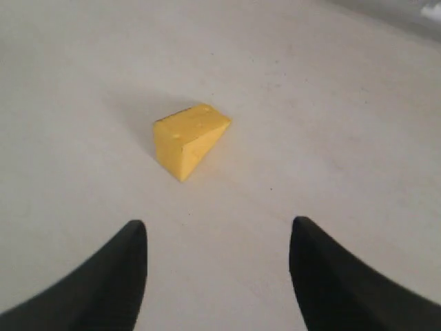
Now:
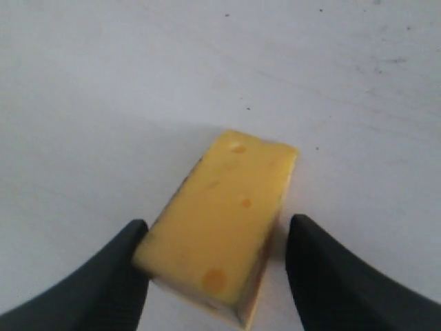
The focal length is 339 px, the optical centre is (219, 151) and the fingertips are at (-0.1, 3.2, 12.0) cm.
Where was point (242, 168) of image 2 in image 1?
[205, 116]
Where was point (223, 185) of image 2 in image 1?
[195, 118]
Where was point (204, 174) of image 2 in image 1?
[190, 113]
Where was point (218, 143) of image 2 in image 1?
[199, 106]
